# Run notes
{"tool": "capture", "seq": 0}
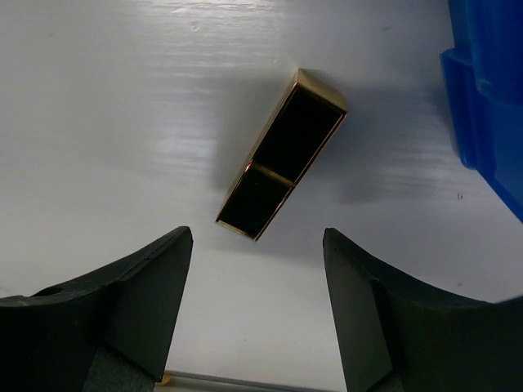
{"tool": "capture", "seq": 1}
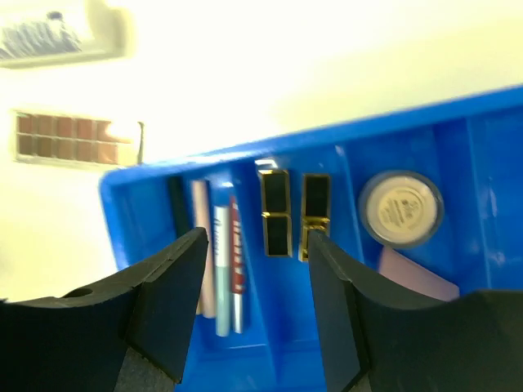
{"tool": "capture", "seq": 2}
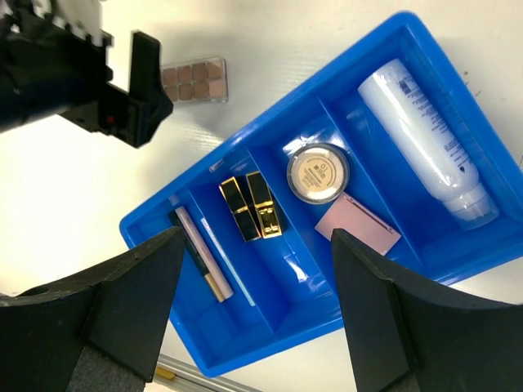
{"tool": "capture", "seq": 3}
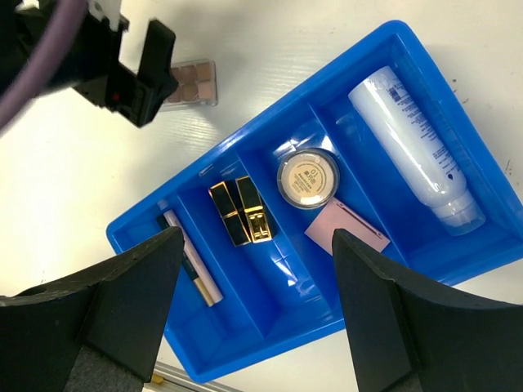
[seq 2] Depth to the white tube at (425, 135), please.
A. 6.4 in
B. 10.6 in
B. 10.6 in

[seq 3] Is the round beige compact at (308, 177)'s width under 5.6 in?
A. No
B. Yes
B. Yes

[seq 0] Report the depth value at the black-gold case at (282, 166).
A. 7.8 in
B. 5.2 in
B. 5.2 in

